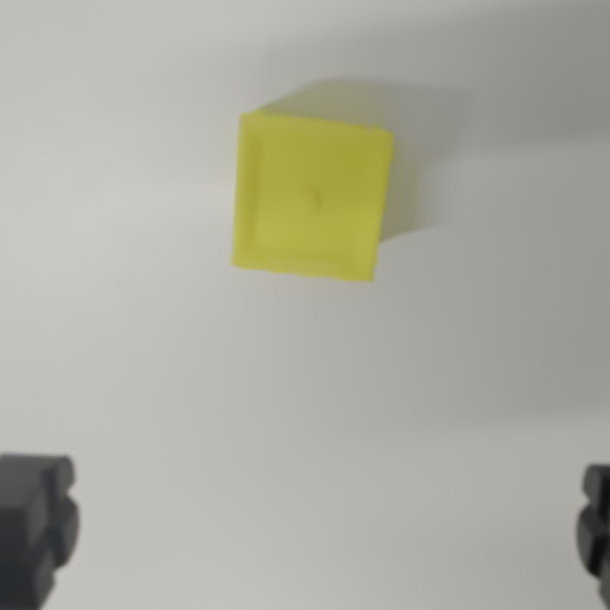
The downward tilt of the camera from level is 71°.
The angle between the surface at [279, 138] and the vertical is 85°.
